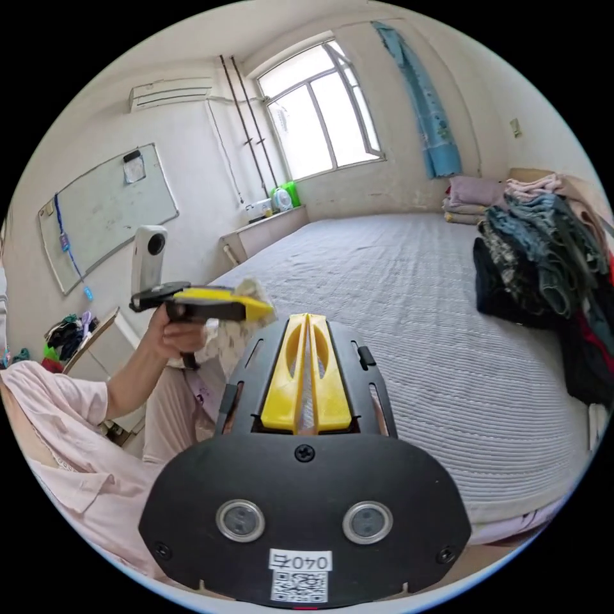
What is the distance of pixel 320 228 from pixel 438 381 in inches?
66.74

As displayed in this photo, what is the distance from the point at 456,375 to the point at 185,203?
2.10 m

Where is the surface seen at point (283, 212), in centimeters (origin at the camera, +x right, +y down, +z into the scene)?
(-27.9, -114.3, 184.6)

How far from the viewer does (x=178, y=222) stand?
126.7 cm

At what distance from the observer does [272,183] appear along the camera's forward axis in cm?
186.5

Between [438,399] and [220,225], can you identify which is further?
[220,225]

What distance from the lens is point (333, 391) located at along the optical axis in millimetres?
70

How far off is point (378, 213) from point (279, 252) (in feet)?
3.84

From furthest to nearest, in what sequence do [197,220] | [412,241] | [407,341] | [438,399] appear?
[197,220]
[412,241]
[407,341]
[438,399]

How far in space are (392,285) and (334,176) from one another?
176.3 cm

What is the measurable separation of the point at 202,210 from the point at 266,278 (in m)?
1.21

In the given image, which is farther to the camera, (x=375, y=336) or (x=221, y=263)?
(x=221, y=263)

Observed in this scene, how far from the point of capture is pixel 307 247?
1236mm

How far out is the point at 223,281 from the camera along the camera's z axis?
1163 mm

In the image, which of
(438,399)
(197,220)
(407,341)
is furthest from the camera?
(197,220)

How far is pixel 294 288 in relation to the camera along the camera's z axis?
79.1 centimetres

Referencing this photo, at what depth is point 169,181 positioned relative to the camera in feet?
3.53

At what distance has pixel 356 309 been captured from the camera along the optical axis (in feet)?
1.81

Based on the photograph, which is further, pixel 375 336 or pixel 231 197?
pixel 231 197

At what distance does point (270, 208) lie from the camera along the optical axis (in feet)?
5.97

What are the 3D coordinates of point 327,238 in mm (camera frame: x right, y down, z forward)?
(155, -569, 1300)

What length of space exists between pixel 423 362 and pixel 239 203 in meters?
2.13

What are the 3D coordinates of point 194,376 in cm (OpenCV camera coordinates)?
(-34.8, 19.5, 47.0)
